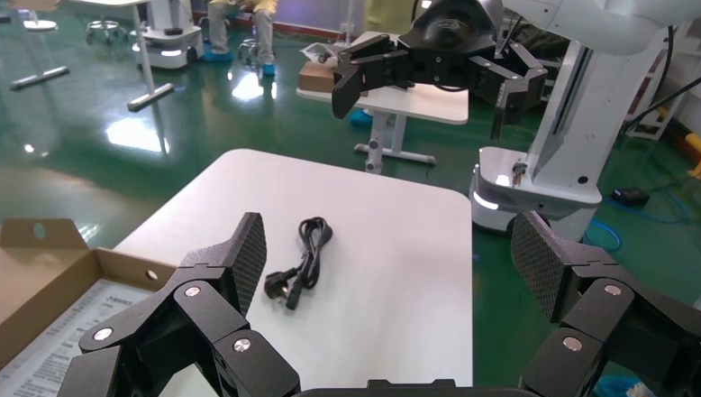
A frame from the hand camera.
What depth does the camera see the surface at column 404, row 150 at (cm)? 249.4 cm.
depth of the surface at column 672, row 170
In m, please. 2.585 m or so.
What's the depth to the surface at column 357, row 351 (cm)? The surface at column 357, row 351 sits about 51.5 cm away.
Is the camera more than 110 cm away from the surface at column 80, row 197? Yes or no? yes
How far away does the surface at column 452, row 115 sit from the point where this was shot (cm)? 124.1 cm.
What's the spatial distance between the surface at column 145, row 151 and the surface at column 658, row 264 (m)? About 2.725 m.
